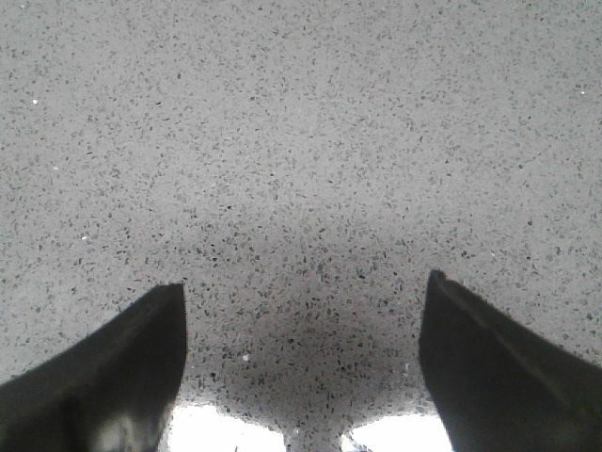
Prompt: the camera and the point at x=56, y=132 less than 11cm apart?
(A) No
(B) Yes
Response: A

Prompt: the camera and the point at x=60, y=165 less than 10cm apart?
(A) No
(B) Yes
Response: A

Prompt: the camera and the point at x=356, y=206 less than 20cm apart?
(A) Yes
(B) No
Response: B

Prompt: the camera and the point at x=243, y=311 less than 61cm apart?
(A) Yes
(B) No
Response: A

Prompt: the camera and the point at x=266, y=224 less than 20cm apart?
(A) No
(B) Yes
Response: A

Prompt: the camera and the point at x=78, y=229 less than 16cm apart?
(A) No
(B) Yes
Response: A

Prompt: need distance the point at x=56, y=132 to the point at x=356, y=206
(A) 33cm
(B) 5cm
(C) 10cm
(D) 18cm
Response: D

